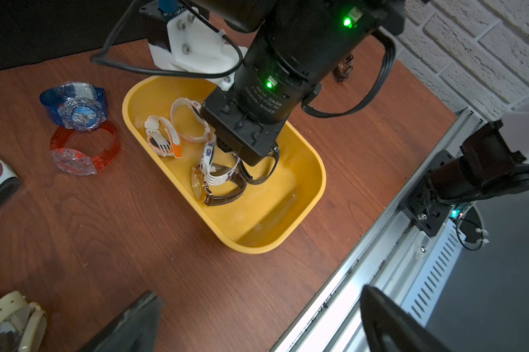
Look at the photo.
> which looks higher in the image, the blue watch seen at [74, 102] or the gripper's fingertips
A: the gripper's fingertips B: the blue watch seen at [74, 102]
B
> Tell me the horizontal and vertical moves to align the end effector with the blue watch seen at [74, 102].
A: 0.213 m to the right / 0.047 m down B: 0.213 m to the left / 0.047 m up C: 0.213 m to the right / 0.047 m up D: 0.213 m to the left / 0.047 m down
B
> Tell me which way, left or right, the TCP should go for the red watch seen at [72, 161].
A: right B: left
B
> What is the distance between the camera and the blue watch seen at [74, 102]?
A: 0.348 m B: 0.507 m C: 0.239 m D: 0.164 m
C
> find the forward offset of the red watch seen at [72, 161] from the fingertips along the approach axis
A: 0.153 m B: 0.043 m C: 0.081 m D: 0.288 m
A
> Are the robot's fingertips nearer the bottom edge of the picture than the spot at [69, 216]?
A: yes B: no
A
